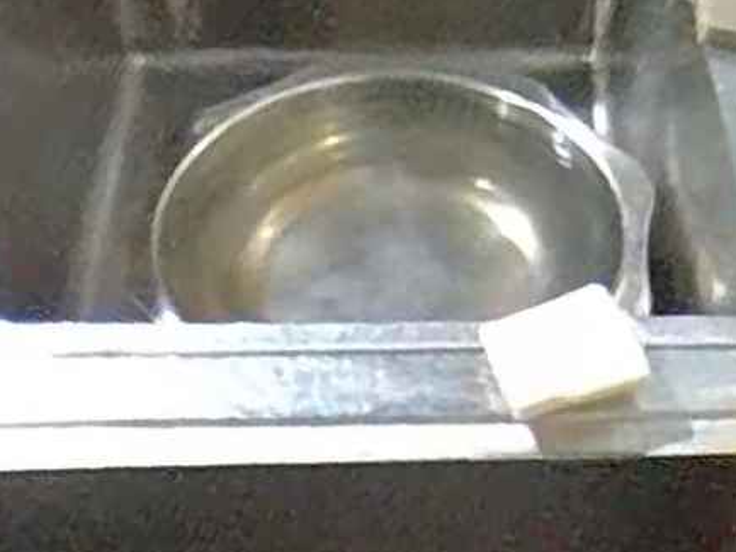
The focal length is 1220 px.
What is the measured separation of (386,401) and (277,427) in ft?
0.153

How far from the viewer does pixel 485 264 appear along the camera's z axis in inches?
34.57

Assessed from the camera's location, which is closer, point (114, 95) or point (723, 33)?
point (723, 33)

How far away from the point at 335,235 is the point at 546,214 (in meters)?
0.159

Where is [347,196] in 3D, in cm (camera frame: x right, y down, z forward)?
(-1.5, -6.1, 93.6)

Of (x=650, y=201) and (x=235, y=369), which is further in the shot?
(x=650, y=201)

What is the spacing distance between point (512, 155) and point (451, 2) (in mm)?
332

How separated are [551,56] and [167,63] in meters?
0.350

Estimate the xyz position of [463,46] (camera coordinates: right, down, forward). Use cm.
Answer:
(9.3, -22.4, 118.7)

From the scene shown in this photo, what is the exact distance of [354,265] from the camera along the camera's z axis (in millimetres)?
913

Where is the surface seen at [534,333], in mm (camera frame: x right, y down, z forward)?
(73, 25, 531)

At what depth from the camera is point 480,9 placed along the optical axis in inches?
46.28

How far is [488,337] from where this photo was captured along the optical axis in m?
0.537

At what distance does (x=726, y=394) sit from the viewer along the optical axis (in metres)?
0.518

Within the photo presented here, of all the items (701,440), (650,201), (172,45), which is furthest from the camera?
(172,45)

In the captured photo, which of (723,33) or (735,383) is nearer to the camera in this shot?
(735,383)

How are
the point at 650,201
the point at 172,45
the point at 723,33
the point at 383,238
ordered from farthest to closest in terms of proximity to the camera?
the point at 172,45 → the point at 383,238 → the point at 650,201 → the point at 723,33

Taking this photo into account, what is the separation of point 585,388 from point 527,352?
0.103ft

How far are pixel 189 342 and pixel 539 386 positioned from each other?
0.153 m

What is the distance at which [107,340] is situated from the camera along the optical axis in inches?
21.40

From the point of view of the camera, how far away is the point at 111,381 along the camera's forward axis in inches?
21.07

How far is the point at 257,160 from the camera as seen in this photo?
92.0cm

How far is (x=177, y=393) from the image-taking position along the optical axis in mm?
527
